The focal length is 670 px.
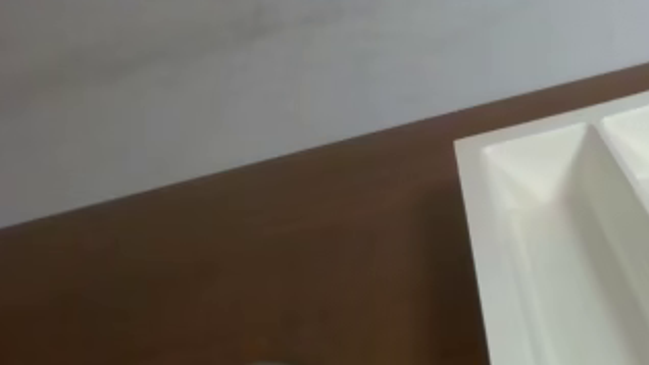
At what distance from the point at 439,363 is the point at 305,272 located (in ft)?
0.471

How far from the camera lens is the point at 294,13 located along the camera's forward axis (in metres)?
0.577

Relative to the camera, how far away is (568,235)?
15.60 inches

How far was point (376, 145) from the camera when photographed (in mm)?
591

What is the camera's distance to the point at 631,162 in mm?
411

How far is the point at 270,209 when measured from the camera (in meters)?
0.552

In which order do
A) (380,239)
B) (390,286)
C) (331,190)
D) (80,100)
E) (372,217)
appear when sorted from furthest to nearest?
(80,100) > (331,190) > (372,217) > (380,239) > (390,286)

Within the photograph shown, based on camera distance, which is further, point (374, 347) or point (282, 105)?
point (282, 105)

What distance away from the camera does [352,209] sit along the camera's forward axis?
0.505 meters

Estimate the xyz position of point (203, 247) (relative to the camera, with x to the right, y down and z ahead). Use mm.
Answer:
(-91, 51, 534)

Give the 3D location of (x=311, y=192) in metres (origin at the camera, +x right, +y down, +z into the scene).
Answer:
(-0.009, 0.009, 0.552)

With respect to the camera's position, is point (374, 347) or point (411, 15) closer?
point (374, 347)

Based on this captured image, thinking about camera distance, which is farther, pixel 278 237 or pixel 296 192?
pixel 296 192

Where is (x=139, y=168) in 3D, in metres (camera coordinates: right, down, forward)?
(-0.168, -0.012, 0.659)

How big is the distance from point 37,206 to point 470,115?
42.4 cm

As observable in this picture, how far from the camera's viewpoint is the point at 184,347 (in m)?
0.426

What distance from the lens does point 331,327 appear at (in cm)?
39.2

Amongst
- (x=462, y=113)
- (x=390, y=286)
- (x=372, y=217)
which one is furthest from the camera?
(x=462, y=113)

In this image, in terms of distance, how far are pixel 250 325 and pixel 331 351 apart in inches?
2.76

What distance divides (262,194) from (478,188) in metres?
0.243

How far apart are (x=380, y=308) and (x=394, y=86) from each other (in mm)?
264

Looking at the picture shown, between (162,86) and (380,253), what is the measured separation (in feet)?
0.932

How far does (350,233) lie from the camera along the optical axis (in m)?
0.477
